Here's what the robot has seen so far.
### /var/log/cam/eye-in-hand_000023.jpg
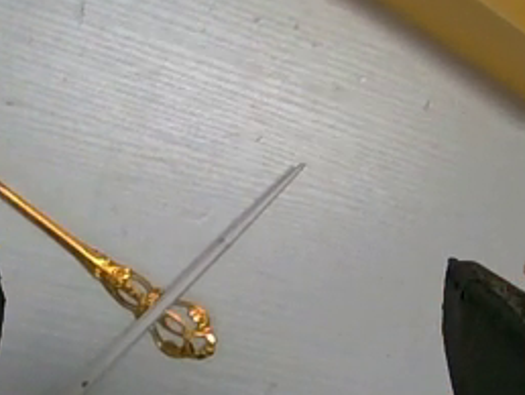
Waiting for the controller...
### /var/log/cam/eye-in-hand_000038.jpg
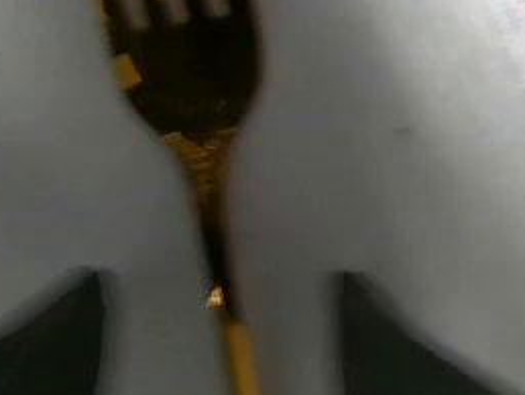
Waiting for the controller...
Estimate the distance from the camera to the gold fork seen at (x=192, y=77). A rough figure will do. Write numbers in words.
Five inches
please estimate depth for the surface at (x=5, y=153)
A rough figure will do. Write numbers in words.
Six inches
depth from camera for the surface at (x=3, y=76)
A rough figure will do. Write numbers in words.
Five inches
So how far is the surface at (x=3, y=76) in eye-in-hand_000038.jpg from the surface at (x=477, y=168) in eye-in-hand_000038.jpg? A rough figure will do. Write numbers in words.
Three inches
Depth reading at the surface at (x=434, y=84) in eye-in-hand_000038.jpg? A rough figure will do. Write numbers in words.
Five inches
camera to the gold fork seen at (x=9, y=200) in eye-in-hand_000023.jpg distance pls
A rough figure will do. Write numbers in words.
Fourteen inches
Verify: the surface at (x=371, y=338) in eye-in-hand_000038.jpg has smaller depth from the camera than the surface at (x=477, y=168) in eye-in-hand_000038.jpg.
Yes
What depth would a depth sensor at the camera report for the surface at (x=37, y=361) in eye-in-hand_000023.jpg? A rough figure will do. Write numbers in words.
Fourteen inches
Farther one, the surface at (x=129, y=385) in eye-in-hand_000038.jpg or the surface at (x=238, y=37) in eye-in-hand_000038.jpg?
The surface at (x=129, y=385) in eye-in-hand_000038.jpg
